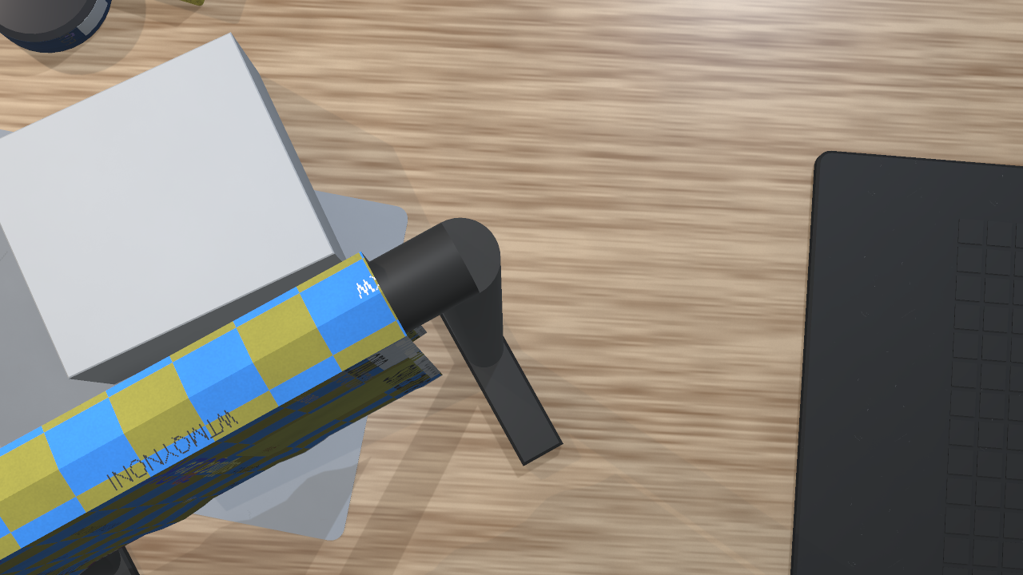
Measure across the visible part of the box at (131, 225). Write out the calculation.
Actual size ≈ 17.8 cm
Endpoints: (23, 276), (295, 151)
Size in the image = √((295 − 23)² + (276 − 151)²) = 299 px
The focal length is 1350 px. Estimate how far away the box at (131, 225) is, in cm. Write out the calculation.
Depth = focal length × actual size ÷ size in the image = 1350 × 17.8 ÷ 299 = 80.4 cm
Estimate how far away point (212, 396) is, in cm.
40.8
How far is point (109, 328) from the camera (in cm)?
80.1
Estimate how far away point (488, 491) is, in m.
0.887
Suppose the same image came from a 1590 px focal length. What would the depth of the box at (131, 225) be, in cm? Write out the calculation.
Depth = focal length × actual size ÷ size in the image = 1590 × 17.8 ÷ 299 = 94.7 cm
